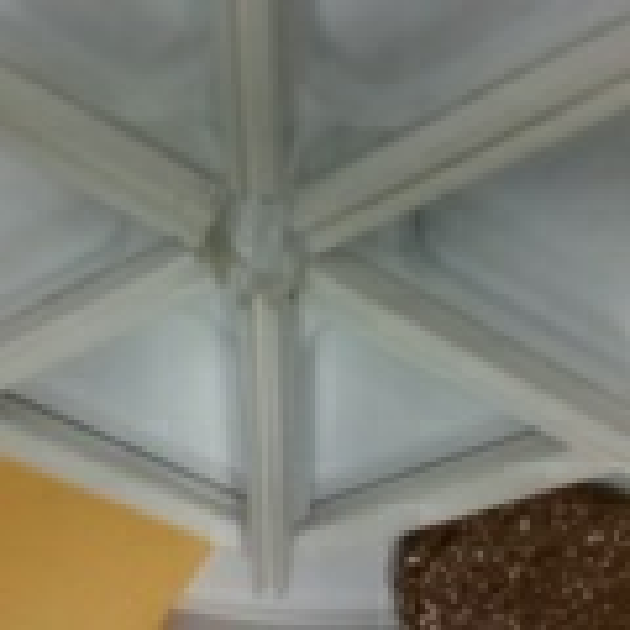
(1) In three-dimensional space, how far apart are point (x=144, y=86) and point (x=133, y=396)?
Solution: Roughly 0.074 meters in a straight line.
(2) What depth would a depth sensor at the camera report for point (x=585, y=606)?
Solution: The depth is 0.197 meters.
(3) Is point (x=580, y=606) or point (x=548, y=370) the nearer one?
Solution: Should be point (x=548, y=370).
